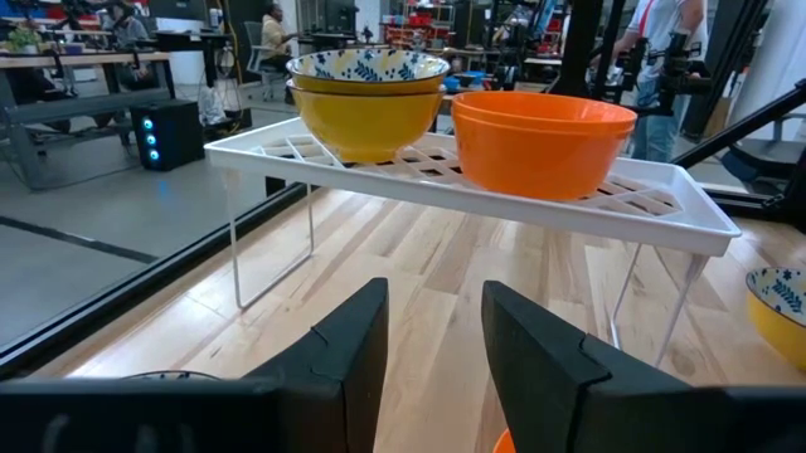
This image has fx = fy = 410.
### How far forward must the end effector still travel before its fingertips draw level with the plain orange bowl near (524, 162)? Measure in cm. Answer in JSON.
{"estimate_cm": 14.7}

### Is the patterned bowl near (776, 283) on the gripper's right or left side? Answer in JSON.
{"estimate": "right"}

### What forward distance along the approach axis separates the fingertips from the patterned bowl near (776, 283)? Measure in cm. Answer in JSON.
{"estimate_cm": 24.8}

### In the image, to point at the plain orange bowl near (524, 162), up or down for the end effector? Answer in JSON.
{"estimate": "up"}

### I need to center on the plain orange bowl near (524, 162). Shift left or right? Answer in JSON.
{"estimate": "right"}

